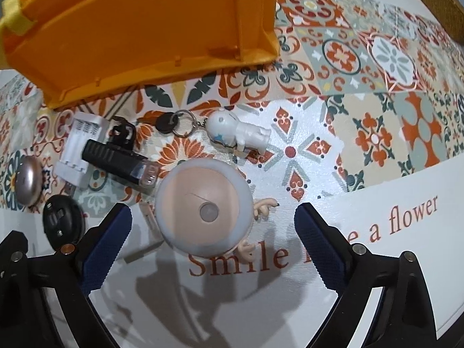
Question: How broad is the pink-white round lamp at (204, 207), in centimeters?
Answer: Around 6.9 centimeters.

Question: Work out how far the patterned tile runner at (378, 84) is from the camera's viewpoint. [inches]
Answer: Around 6.8 inches.

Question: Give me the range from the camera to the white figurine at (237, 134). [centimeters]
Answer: Around 15.4 centimeters.

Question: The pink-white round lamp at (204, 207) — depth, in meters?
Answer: Around 0.131 meters.

